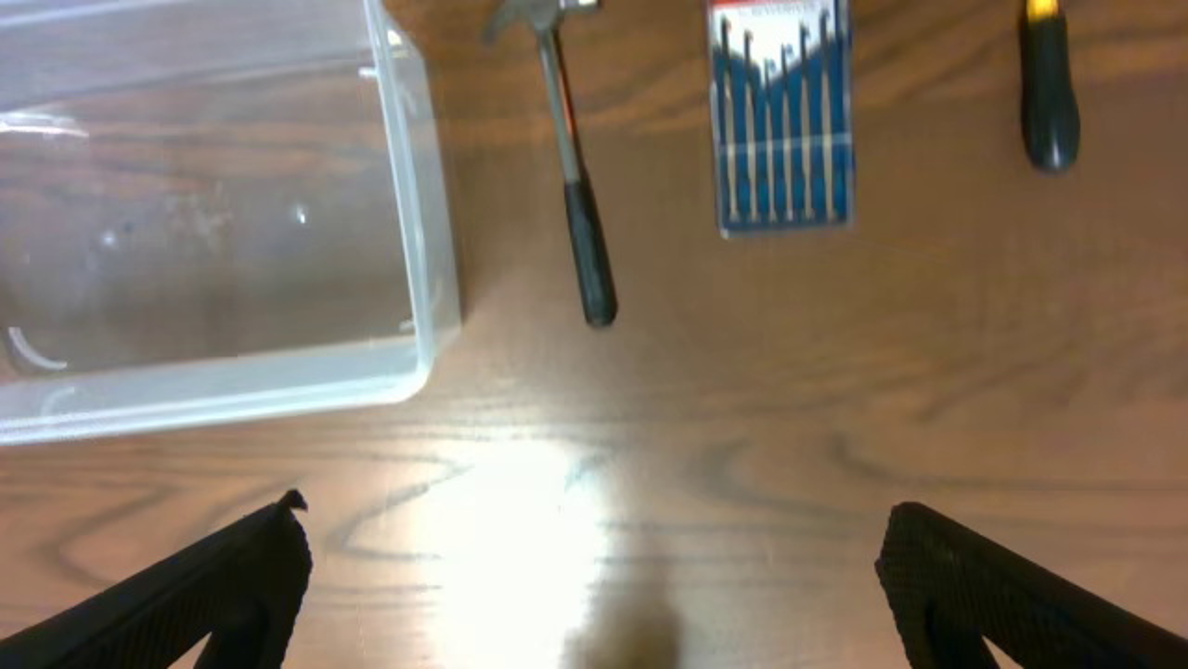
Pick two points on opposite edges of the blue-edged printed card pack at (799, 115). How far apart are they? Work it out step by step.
Physical size ≈ 7.1 cm
Opposite edges: (712, 118), (848, 114)
Size in pixels = sqrt((848 - 712)^2 + (118 - 114)^2) = 136 px
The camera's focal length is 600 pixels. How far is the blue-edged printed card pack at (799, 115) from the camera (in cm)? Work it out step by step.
Depth = focal length * physical size / size in pixels = 600 * 7.1 / 136 = 31.3 cm
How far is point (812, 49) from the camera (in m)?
0.316
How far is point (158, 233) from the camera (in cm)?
35.0
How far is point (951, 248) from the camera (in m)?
0.331
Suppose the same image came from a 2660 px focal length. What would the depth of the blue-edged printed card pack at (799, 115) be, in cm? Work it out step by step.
Depth = focal length * physical size / size in pixels = 2660 * 7.1 / 136 = 138.9 cm
